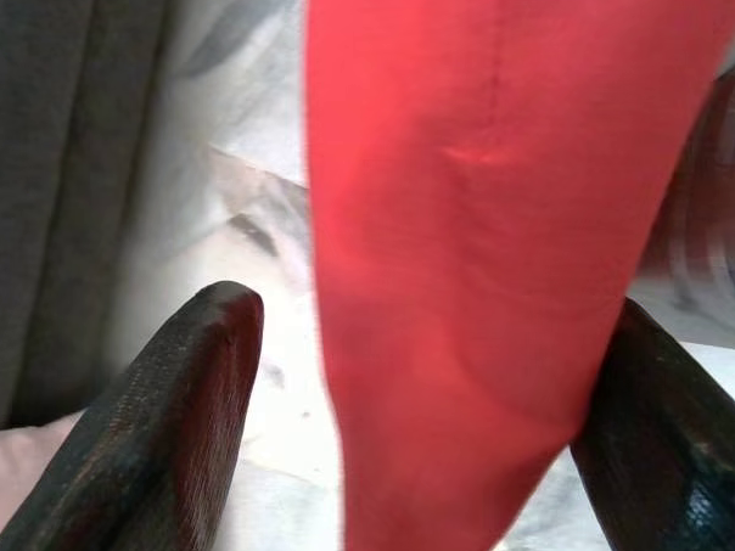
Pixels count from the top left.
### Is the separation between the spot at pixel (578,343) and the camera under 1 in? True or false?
False.

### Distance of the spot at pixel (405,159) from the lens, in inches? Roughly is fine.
3 in.

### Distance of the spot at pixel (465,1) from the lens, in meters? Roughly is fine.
0.06 m.

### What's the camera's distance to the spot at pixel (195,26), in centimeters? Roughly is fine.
84 cm.

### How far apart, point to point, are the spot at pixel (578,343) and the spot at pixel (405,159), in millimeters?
35 mm.

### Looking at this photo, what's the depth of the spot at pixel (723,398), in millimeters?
63 mm.

